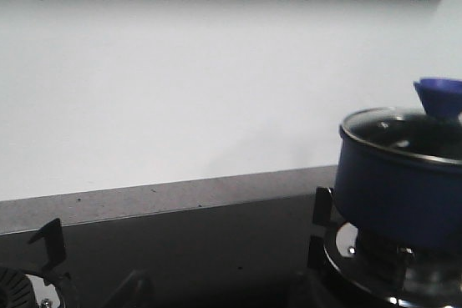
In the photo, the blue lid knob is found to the right of the gripper.
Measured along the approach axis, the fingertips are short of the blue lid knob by 25.7 centimetres.
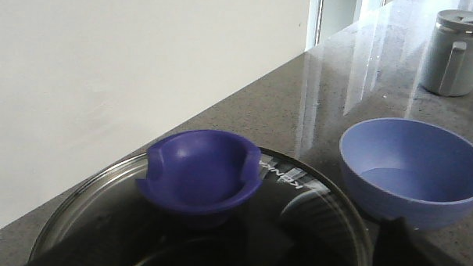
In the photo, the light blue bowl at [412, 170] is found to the right of the gripper.
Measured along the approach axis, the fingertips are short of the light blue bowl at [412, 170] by 31.9 centimetres.
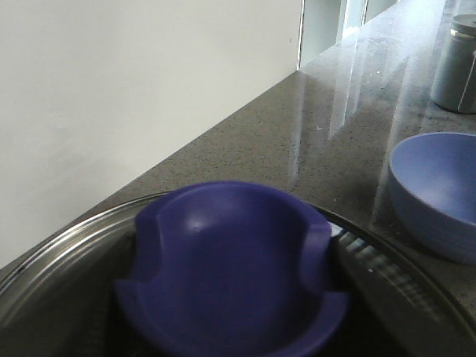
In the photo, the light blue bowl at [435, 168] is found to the right of the gripper.
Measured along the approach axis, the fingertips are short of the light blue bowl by 25.9 centimetres.
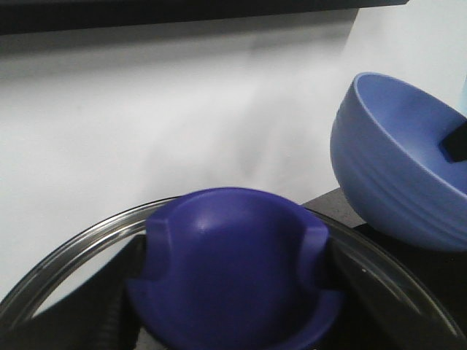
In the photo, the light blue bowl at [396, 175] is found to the right of the gripper.
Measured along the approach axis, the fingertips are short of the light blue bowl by 9.6 centimetres.
